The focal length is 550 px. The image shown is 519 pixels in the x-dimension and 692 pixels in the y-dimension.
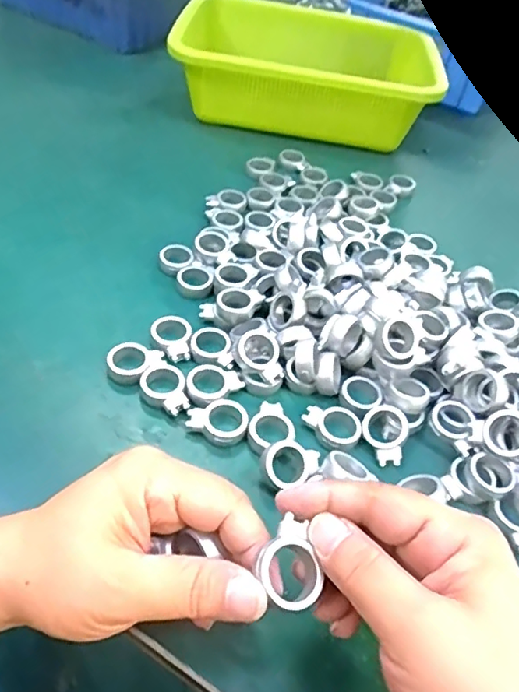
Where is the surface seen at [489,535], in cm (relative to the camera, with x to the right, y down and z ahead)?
(8.1, 6.7, 19.4)

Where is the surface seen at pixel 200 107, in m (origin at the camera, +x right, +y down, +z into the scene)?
(-0.059, -0.239, 0.549)

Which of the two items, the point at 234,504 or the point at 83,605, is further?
the point at 234,504

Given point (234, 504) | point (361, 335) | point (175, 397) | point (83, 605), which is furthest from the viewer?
point (361, 335)

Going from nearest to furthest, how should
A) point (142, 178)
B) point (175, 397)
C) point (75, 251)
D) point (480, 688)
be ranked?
point (480, 688), point (175, 397), point (75, 251), point (142, 178)

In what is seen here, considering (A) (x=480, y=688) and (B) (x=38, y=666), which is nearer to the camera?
(A) (x=480, y=688)

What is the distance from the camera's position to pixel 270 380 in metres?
0.33

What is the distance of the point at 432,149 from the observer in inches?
23.55

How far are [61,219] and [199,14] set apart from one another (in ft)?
0.99

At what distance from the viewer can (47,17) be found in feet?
2.23

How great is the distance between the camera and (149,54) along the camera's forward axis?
2.181 ft

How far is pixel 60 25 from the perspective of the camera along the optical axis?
67.8 centimetres

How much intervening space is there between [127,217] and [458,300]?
0.27m

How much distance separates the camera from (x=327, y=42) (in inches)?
25.14

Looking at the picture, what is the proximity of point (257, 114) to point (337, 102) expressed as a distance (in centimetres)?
8.1

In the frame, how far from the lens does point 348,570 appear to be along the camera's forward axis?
19.5 centimetres

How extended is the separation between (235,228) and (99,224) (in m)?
0.11

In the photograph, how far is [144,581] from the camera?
197 millimetres

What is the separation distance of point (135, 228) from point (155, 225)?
1.8 centimetres

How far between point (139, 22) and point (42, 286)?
16.97 inches

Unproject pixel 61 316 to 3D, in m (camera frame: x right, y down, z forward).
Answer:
(-0.128, -0.019, 0.355)

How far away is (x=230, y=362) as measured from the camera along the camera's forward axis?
341mm
